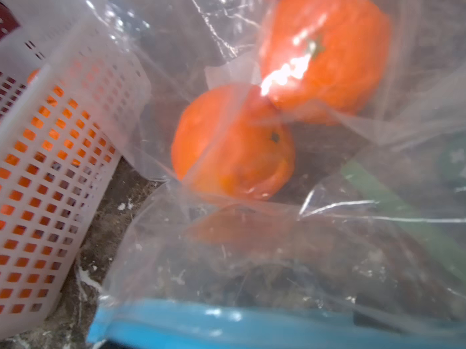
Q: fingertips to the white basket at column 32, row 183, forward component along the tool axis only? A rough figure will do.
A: The remaining forward travel before the fingers are even with the white basket at column 32, row 183 is 92 mm.
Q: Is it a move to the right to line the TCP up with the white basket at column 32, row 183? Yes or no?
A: no
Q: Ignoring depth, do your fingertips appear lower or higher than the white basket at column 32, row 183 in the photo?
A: In the photo, the fingertips appear lower than the white basket at column 32, row 183.
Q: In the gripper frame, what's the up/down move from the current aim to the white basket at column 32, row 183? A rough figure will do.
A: The up/down offset of the white basket at column 32, row 183 from the tool axis, in the end effector's frame, is 7 mm up.
